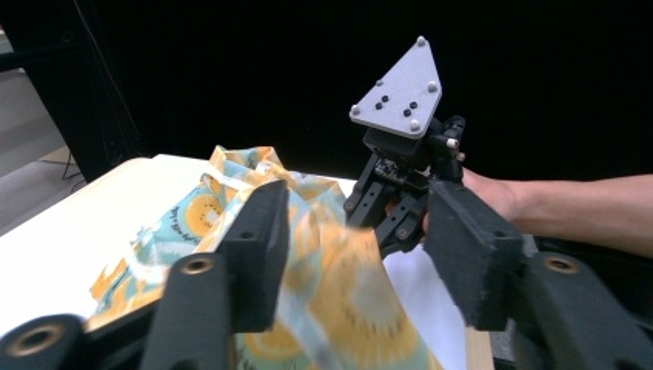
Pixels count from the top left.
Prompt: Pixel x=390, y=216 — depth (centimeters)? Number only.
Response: 23.4

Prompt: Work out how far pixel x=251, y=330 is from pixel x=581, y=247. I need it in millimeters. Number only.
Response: 404

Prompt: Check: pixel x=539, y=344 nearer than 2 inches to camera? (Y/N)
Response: N

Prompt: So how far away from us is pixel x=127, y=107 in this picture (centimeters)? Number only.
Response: 133.0

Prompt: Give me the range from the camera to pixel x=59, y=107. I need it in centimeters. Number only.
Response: 114.6

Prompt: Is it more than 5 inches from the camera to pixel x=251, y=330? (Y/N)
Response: N

